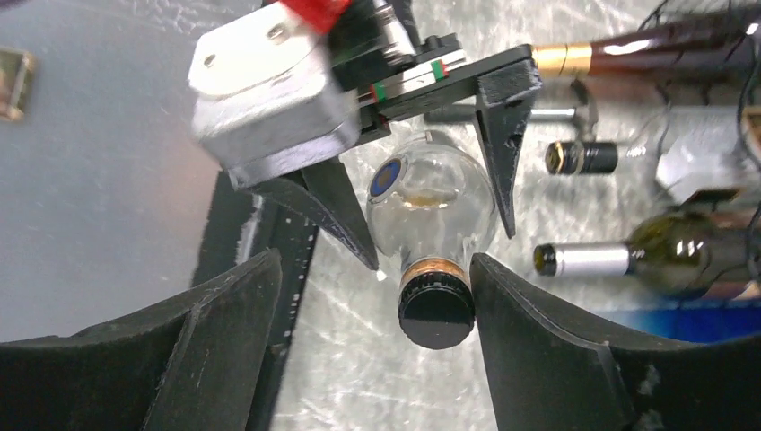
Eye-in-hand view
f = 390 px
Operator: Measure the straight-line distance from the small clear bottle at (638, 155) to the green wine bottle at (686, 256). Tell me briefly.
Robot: About 9.8 cm, straight-line.
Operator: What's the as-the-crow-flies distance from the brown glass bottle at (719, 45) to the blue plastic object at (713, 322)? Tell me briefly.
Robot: I'd say 24.6 cm.
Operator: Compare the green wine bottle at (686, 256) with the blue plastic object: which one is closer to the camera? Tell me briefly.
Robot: The nearer one is the green wine bottle.
